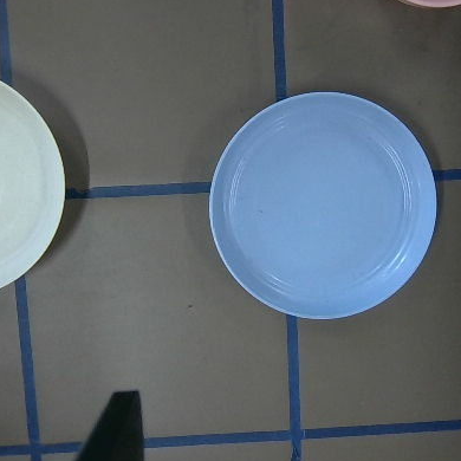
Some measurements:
What is the vertical displacement of the light blue plate located at x=324, y=189 from the gripper axis in the end effector's frame in m? Reply in plain English.
Estimate: 0.031 meters up.

How far must I translate sideways so my jaws align with the light blue plate located at x=324, y=189 in m? Reply in plain English.
Something like 0.041 meters to the right.

Along the gripper's forward direction, how far do the fingertips have left to the light blue plate located at x=324, y=189 in m? Reply in plain English.
About 0.345 meters along the axis.

